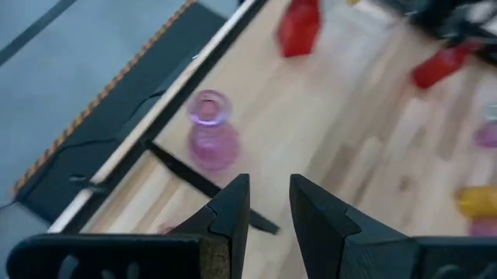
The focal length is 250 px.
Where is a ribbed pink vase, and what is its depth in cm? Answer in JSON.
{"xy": [214, 146], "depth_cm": 28.1}
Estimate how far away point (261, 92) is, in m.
0.380
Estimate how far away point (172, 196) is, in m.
0.468
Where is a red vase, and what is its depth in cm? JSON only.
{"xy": [299, 27], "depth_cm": 35.1}
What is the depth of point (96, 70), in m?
1.399
